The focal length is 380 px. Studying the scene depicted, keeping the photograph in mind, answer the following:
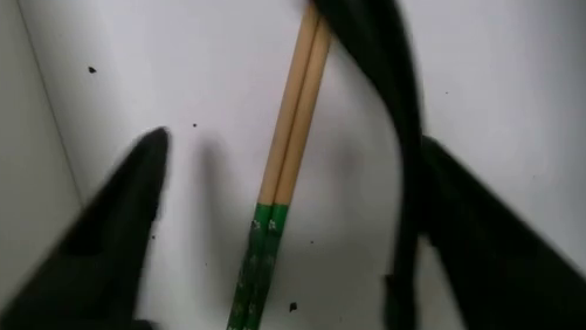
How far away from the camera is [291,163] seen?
0.154m

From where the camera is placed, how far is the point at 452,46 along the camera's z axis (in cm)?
14.5

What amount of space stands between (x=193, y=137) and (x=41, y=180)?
0.062 m

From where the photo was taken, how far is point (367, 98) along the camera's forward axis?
0.488 feet

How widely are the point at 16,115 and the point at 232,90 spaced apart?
0.084 meters

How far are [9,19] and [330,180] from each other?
0.148 metres

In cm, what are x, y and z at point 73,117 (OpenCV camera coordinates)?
(-9.5, -2.0, 15.6)

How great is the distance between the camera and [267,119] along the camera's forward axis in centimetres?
15.3

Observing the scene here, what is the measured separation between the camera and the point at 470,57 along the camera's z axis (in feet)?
0.476

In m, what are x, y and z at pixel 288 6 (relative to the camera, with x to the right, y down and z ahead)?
(-0.002, -0.061, 0.145)

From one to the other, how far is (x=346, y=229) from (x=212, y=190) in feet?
0.190

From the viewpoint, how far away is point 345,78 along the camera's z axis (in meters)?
0.148

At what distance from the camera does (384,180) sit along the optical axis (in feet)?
0.503

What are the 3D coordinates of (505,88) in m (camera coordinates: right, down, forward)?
(0.078, -0.028, 0.146)

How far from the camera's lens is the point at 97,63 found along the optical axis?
0.153m

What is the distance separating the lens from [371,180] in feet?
0.504

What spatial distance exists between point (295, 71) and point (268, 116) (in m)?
0.020

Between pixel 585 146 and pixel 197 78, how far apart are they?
149mm
